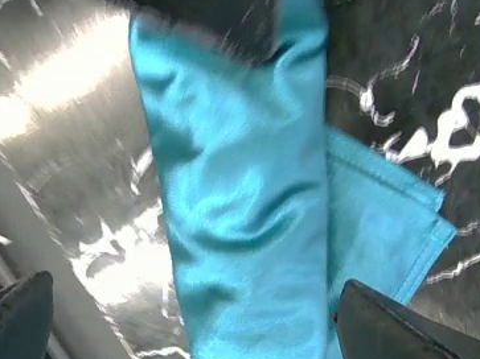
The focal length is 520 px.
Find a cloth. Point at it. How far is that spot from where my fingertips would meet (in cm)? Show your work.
Where the fingertips would meet: pixel (188, 290), depth ≈ 14.9 cm
Cloth: pixel (284, 210), depth ≈ 18.7 cm
Forward = object depth - fingertip depth = 18.7 - 14.9 = 3.8 cm
Right of the fingertips ≈ 3.4 cm
Down from the fingertips ≈ -2.4 cm
Straight-line distance = √(forward² + right² + down²) = √(3.8² + 3.4² + (-2.4)²) = 5.6 cm
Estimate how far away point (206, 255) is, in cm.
19.0
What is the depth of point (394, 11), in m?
0.198
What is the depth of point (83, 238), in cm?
23.8
